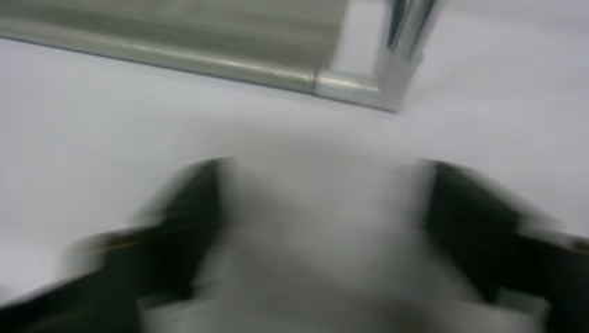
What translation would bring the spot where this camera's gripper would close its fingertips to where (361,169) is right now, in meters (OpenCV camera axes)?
(0.017, -0.005, 0.004)

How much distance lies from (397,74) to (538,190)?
67 millimetres

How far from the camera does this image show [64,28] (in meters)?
0.15

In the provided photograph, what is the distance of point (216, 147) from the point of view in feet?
0.40

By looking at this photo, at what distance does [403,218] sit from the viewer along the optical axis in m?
0.11

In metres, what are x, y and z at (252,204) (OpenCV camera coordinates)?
(-0.015, 0.014, 0.110)

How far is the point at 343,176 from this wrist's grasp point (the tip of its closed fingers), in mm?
11

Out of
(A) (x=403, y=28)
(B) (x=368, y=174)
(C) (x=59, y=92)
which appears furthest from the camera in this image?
(C) (x=59, y=92)

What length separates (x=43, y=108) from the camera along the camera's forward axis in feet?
0.44

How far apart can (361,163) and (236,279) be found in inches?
2.45

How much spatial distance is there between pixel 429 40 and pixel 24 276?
19.2cm

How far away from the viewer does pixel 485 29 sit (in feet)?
0.51

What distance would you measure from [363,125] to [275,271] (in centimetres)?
6.8

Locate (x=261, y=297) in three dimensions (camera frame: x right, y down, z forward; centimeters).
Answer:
(-1.0, 4.1, 9.5)

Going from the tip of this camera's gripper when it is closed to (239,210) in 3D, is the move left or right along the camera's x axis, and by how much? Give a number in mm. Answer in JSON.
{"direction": "left", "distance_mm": 28}

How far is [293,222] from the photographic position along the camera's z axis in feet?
0.35

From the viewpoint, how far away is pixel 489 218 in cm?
6.4

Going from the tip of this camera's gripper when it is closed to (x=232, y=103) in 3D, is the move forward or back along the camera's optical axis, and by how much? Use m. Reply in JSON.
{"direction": "forward", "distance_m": 0.021}

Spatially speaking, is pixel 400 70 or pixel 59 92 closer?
pixel 400 70

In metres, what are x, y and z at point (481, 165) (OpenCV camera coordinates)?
(0.072, 0.000, 0.116)

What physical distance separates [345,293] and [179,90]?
11.0cm

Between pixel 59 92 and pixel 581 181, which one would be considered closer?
pixel 581 181

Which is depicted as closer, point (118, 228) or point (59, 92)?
point (118, 228)

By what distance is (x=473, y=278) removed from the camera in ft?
0.23

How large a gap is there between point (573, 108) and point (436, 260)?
9.6cm

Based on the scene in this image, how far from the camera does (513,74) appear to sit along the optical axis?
0.456 feet

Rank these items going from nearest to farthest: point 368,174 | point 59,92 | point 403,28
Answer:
point 403,28, point 368,174, point 59,92
